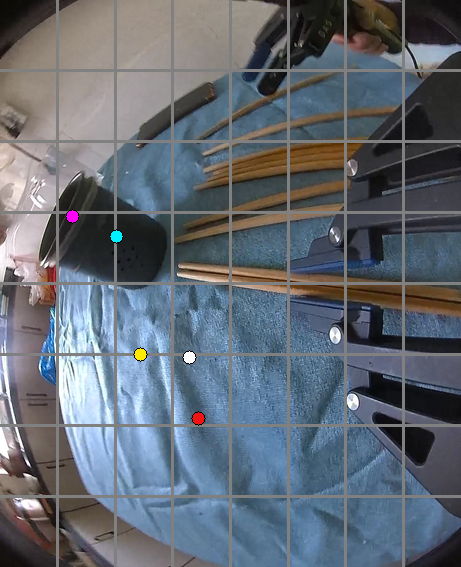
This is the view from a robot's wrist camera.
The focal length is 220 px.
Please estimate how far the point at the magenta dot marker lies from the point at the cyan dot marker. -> 0.042 m.
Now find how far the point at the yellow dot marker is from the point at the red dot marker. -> 0.082 m.
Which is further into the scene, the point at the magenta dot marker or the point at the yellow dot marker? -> The point at the yellow dot marker.
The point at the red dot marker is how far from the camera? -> 0.141 m.
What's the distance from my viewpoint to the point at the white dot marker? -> 0.156 m.
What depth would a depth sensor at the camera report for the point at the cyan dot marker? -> 0.147 m.
